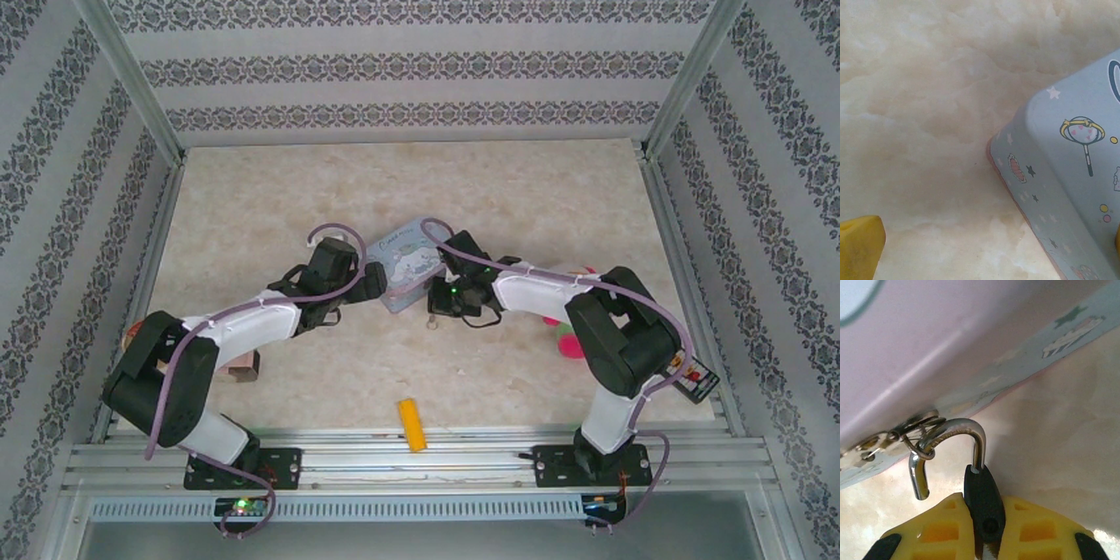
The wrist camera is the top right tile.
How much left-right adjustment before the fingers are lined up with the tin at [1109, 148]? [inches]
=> right by 1.9 inches
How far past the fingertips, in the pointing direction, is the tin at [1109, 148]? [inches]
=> around 0.9 inches
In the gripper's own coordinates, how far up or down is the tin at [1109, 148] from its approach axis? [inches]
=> up by 1.0 inches
